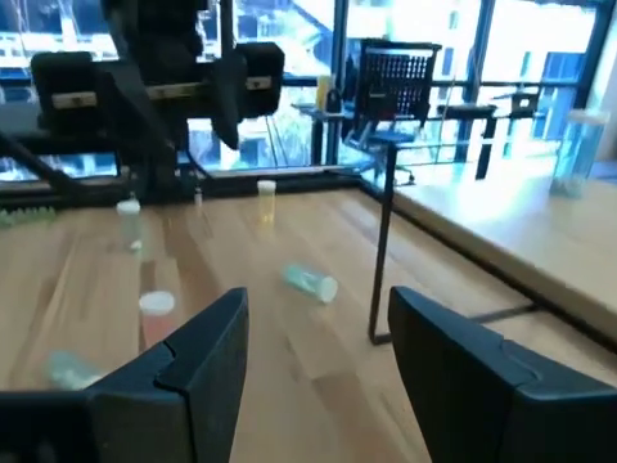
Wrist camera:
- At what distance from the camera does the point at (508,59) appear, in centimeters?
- 421.1 cm
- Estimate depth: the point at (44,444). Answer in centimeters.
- 3.5 cm
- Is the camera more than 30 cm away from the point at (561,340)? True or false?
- True
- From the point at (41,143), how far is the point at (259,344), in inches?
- 33.5 in
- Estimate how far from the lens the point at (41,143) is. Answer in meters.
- 0.923 m
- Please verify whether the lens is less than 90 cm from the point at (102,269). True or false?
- True
